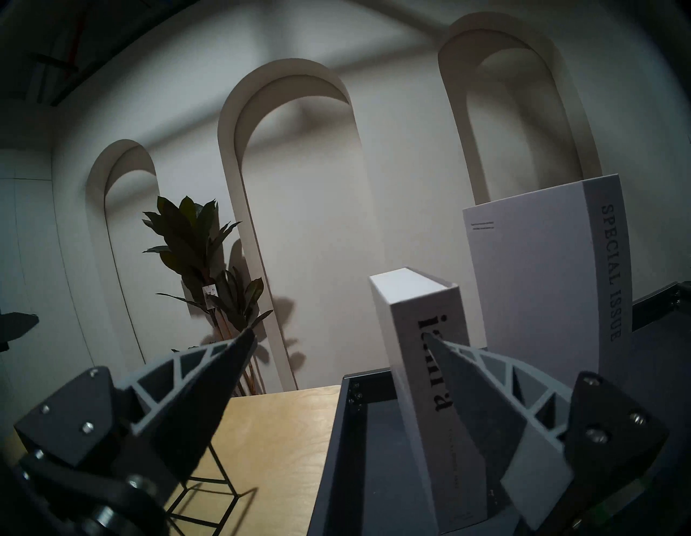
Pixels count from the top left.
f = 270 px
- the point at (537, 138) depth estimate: 54.0 inches
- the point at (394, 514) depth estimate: 8.6 inches
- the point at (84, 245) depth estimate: 67.3 inches
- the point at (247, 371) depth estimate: 61.6 inches
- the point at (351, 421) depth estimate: 13.5 inches
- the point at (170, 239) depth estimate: 47.5 inches
